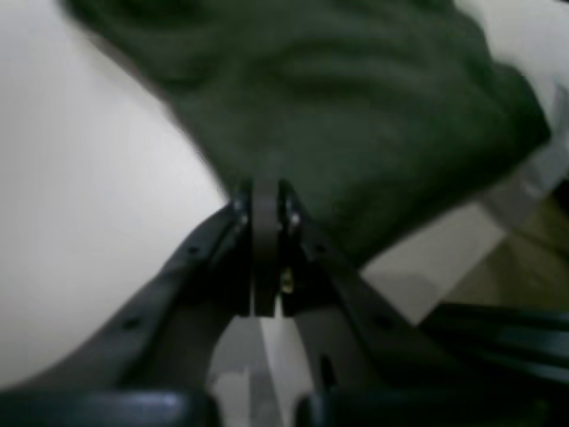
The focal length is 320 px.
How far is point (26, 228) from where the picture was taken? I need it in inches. It's roughly 5.8 in from the lens.
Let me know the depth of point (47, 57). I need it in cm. Roughly 16.4 cm.
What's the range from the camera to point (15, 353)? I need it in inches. Somewhere near 5.3 in.
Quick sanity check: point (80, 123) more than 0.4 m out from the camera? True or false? False.
